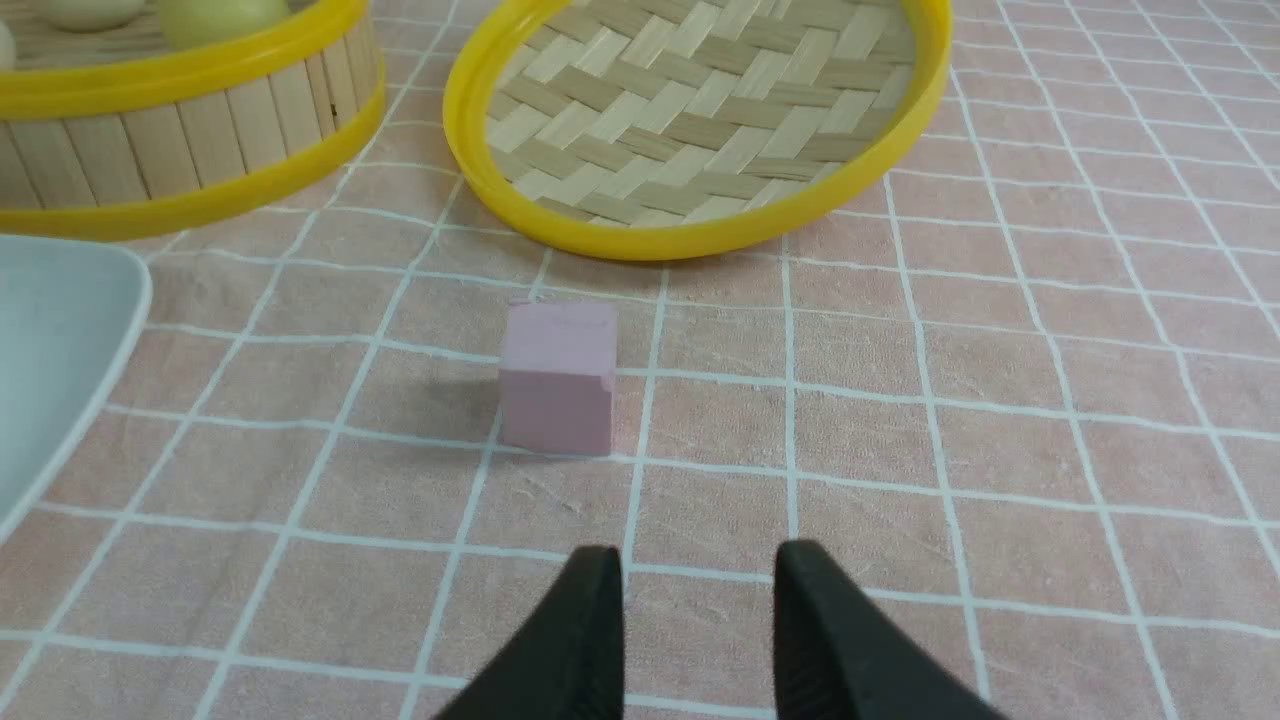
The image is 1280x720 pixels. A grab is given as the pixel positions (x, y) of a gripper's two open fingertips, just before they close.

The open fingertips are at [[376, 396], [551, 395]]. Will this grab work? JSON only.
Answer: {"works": false, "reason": "finger_hits_object"}

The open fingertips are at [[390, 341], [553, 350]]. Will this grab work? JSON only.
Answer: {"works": false, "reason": "finger_hits_object"}

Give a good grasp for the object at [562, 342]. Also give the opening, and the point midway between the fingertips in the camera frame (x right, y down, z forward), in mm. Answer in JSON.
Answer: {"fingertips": [[476, 395], [648, 405]], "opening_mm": 56, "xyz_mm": [-32, 8, 297]}

